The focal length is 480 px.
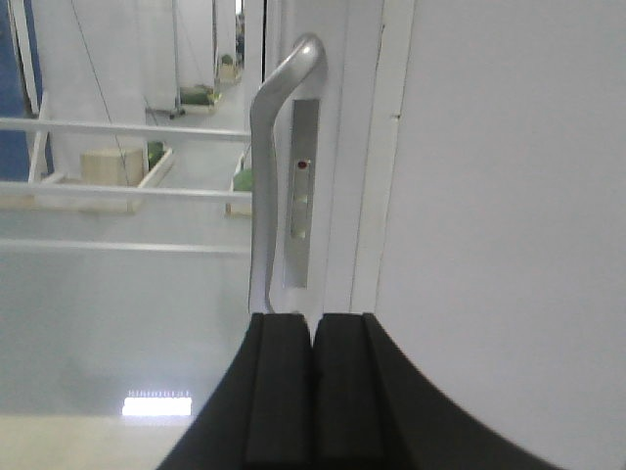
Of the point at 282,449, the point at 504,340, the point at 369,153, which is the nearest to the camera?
the point at 282,449

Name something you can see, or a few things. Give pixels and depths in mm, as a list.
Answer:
- handle (266,166): 437 mm

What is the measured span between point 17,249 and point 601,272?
65.0cm

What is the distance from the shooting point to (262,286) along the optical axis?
18.95 inches

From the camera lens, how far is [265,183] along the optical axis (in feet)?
1.45

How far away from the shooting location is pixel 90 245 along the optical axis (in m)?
0.52

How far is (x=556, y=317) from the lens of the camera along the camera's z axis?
1.930 feet

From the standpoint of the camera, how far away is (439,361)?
0.60 metres

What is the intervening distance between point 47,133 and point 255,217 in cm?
23.3

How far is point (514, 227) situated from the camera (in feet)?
1.77

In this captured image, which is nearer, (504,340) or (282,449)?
(282,449)

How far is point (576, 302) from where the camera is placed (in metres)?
0.58

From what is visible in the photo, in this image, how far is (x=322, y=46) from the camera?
17.33 inches

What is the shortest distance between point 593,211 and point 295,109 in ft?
1.14

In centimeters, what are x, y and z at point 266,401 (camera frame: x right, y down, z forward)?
(-0.8, 3.1, 8.1)

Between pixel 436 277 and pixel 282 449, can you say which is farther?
pixel 436 277

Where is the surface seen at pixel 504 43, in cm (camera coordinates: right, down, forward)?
(17.9, -16.7, 46.2)

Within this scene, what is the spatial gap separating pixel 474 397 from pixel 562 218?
10.05 inches
